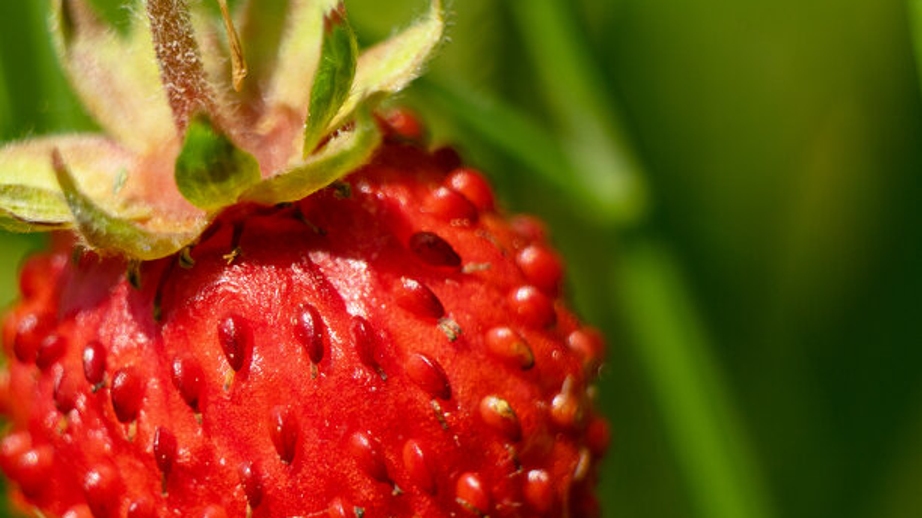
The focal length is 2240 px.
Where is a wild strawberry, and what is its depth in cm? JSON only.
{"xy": [321, 405], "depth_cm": 4.1}
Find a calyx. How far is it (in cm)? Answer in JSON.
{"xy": [216, 143], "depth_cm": 4.1}
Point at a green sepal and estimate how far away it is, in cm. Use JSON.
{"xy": [264, 9], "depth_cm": 4.6}
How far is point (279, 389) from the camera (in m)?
0.041
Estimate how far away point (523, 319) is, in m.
0.043
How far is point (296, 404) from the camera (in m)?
0.041
